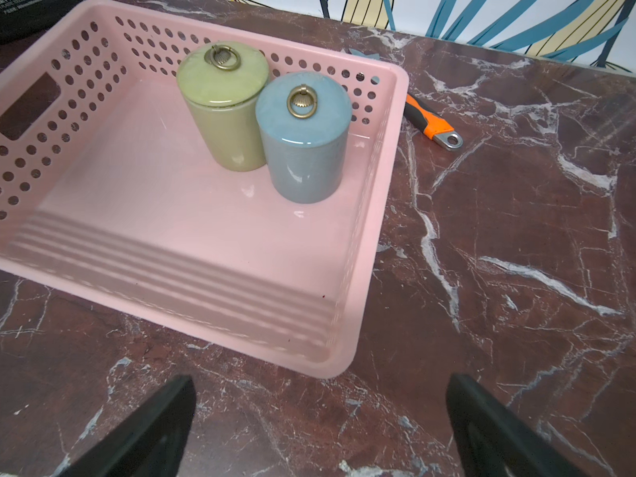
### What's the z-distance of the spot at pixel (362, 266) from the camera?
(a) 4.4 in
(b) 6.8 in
b

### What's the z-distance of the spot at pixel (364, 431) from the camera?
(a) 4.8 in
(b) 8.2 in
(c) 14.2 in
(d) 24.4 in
b

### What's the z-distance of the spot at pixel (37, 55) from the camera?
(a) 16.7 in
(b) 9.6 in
b

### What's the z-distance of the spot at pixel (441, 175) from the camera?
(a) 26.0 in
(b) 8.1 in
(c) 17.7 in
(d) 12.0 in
d

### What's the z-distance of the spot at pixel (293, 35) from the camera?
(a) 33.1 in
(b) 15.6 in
b

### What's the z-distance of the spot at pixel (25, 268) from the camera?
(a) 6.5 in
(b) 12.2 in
a

